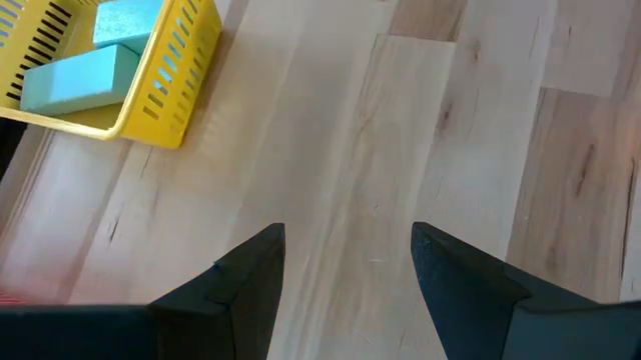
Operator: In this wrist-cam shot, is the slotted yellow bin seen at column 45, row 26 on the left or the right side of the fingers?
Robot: Left.
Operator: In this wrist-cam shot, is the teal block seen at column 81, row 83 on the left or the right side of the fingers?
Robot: Left.
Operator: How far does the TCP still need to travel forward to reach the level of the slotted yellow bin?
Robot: 15.3 cm.
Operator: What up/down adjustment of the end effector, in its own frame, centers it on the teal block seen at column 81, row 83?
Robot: 4.6 cm up.
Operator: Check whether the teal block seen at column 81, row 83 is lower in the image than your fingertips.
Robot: No.
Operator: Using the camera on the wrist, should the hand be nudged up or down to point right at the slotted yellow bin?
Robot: Up.
